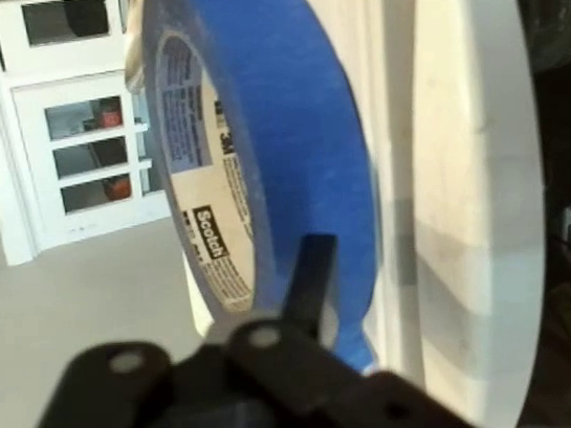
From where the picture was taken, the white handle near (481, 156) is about 6 inches away.
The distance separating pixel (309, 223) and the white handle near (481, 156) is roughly 2 inches.
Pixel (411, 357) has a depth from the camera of 8 inches.
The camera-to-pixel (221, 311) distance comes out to 9 inches.
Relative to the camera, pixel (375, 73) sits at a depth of 7 inches.
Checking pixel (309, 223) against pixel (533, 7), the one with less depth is pixel (309, 223).
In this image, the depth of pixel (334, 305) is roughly 6 inches.
